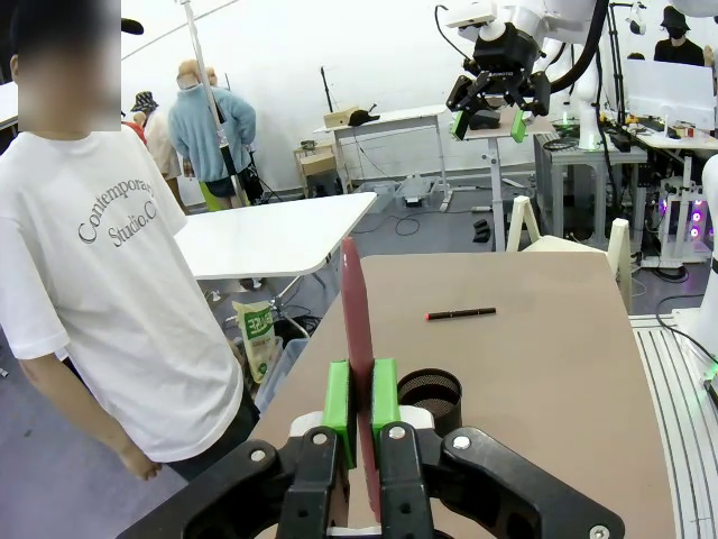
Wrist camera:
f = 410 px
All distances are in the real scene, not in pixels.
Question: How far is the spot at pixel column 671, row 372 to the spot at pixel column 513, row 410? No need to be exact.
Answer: Approx. 0.42 m

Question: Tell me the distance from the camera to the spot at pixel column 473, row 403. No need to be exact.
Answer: Approx. 0.56 m

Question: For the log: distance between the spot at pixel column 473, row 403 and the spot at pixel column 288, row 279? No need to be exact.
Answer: Approx. 2.64 m

